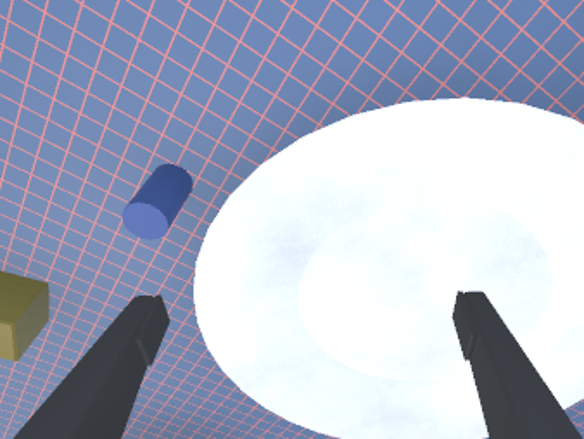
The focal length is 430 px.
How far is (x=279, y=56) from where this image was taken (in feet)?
0.529

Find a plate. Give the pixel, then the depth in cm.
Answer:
(394,249), 19.9 cm

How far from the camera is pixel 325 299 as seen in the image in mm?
222

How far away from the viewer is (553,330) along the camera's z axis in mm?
213

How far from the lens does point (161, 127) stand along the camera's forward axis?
0.601 ft

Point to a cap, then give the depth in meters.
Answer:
(158, 203), 0.169 meters

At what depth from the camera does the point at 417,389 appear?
0.253 meters
